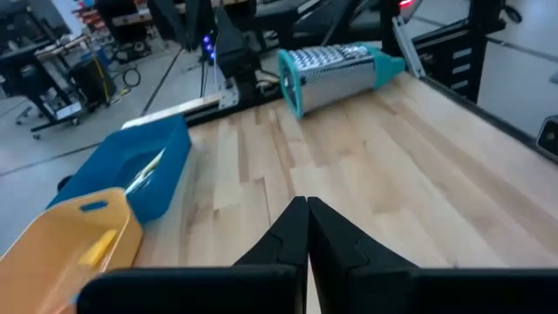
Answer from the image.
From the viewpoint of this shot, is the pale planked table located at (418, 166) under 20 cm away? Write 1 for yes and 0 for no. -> 0
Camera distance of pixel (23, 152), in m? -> It's 3.294 m away.
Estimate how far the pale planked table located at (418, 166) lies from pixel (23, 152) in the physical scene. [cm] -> 434.7 cm
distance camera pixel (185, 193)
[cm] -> Somewhere near 49.5 cm.
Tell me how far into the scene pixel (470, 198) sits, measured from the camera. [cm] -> Around 33.6 cm.
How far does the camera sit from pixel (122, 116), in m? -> Around 3.365 m.
